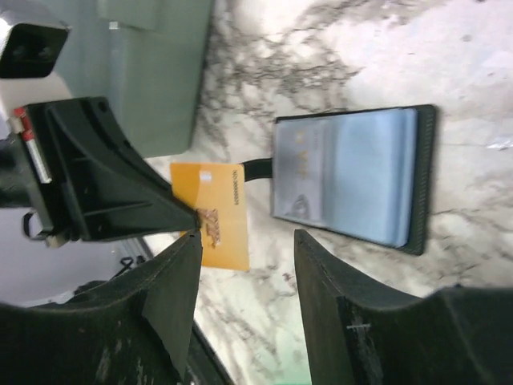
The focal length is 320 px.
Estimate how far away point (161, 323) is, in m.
0.09
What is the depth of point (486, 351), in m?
0.03
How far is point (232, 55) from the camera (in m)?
0.38
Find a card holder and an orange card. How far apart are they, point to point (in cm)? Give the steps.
Card holder: pixel (353, 177), depth ≈ 24.7 cm
Orange card: pixel (213, 212), depth ≈ 22.6 cm
Difference across the image ≈ 11.0 cm
Depth difference = 24.7 - 22.6 = 2.1 cm
Straight-line distance = √(difference across the image² + depth difference²) = √(11.0² + 2.1²) = 11.2 cm
